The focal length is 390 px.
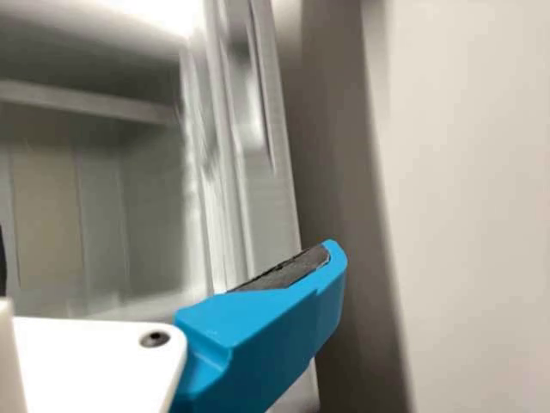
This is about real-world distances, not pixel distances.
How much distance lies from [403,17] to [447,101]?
0.074m

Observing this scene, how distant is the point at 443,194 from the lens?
0.266m

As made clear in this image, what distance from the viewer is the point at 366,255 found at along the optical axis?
13.08 inches

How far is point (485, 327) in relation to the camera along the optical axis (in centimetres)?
25.2

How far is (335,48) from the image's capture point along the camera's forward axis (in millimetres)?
337

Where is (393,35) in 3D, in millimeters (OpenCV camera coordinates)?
(88, -126, 289)

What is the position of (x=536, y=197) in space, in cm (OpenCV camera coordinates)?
(14.9, -0.5, 22.1)

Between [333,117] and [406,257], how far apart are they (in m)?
0.136

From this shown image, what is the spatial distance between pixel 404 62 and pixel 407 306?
0.184 m

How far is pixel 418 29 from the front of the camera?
0.891 ft

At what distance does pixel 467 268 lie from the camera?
0.258m

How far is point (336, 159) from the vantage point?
0.348 meters

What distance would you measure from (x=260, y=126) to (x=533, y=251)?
177mm

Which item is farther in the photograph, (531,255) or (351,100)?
(351,100)

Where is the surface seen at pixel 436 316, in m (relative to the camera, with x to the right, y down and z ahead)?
(0.117, 0.080, 0.282)

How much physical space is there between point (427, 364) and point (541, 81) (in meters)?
0.206

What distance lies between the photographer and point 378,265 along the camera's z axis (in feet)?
1.058

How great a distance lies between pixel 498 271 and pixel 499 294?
1.5cm

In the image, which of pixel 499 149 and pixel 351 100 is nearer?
pixel 499 149

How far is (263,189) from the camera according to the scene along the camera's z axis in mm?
245
